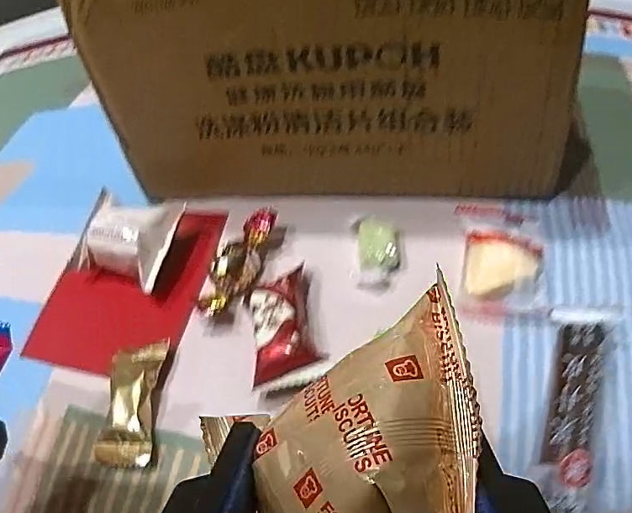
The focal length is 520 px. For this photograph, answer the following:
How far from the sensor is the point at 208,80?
0.731 ft

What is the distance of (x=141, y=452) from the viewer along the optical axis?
19.4 centimetres

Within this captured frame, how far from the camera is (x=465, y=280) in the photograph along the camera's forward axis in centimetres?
22.3

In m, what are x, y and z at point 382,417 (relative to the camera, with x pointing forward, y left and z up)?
(0.091, -0.012, -0.029)

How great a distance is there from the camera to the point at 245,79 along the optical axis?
22.0 centimetres

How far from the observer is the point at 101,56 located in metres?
0.216

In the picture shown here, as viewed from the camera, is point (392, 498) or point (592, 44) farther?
point (592, 44)

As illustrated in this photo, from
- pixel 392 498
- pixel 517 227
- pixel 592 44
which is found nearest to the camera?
pixel 392 498

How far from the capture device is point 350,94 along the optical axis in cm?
21.9

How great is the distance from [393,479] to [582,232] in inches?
7.79

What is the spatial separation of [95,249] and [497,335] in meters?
0.201

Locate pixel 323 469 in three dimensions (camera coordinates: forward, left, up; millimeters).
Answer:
(90, -1, -39)

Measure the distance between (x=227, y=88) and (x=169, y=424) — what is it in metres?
0.149

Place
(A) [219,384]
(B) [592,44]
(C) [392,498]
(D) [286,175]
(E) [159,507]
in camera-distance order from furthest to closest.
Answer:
1. (B) [592,44]
2. (D) [286,175]
3. (A) [219,384]
4. (E) [159,507]
5. (C) [392,498]

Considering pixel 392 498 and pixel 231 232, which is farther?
pixel 231 232

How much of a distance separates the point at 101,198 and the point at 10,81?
1.273 ft

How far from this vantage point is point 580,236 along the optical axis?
0.232 metres

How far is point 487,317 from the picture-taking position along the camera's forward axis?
0.213m

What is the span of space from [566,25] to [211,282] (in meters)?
0.197

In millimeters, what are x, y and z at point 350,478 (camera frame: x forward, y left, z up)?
(87, -6, -40)

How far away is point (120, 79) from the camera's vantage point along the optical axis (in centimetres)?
22.6

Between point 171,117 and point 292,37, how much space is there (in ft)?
0.254
